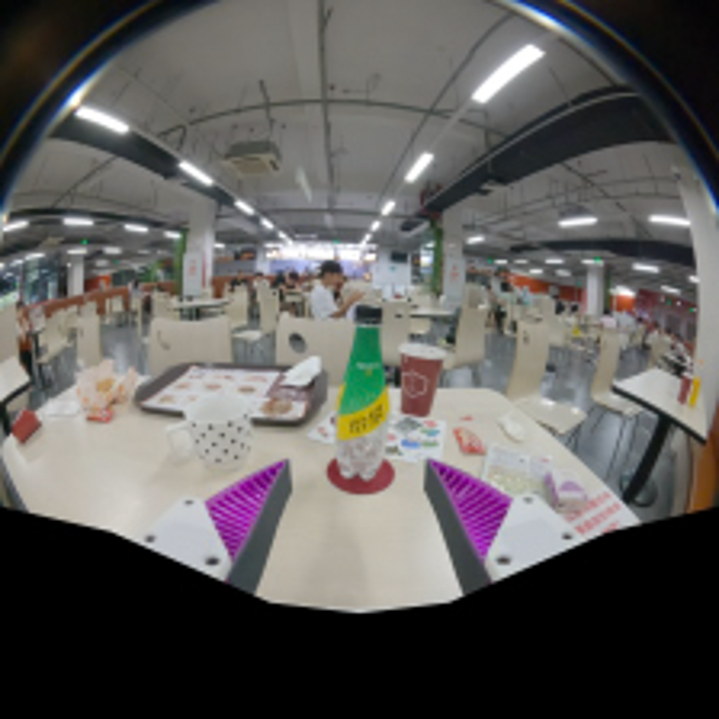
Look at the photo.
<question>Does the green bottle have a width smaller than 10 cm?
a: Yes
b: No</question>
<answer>a</answer>
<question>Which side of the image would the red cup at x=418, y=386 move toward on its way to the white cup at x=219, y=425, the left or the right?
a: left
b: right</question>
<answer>a</answer>
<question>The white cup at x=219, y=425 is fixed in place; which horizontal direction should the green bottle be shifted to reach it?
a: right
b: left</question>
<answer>b</answer>
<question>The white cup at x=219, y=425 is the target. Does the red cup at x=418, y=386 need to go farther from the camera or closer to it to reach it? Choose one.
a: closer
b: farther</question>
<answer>a</answer>
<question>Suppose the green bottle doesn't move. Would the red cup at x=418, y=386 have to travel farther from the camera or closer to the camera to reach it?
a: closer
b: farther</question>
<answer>a</answer>
